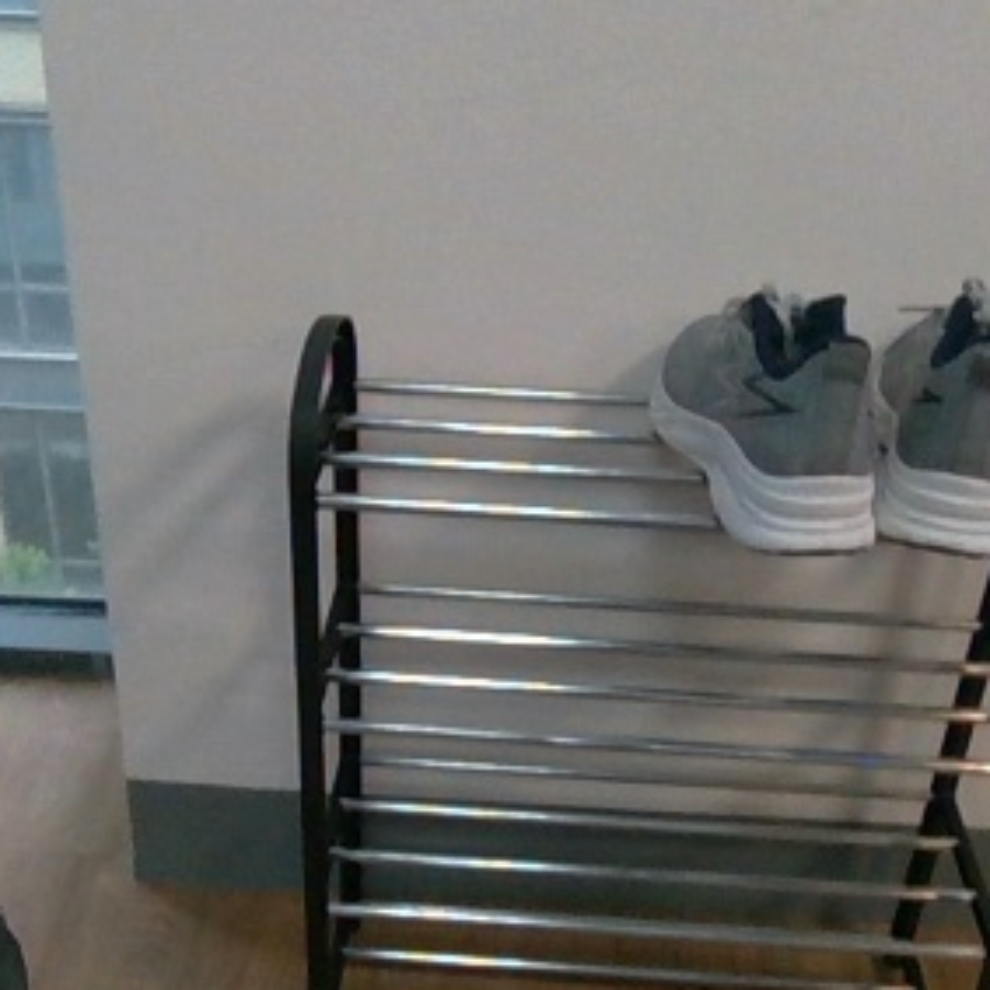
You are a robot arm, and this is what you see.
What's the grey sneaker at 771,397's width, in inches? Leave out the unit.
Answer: 4.9
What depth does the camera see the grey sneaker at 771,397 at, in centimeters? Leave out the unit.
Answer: 73.5
